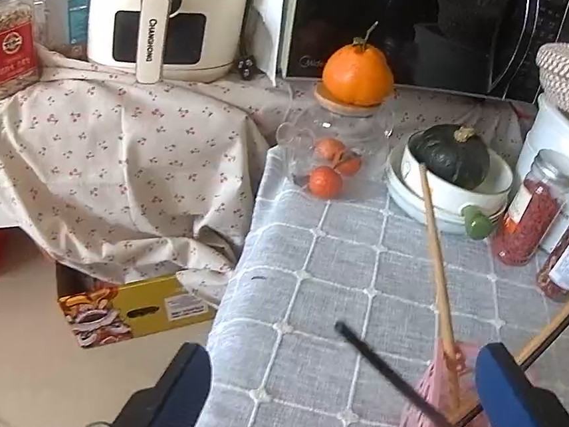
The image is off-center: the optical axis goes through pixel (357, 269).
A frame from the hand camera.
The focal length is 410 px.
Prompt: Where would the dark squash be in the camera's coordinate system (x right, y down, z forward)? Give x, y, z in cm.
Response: (13.6, -10.9, 47.7)

